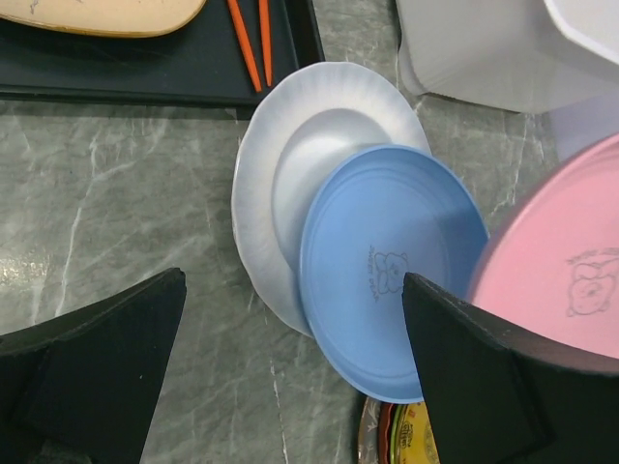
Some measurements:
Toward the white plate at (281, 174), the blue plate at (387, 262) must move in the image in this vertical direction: up.
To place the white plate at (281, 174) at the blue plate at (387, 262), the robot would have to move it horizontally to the right in the image.
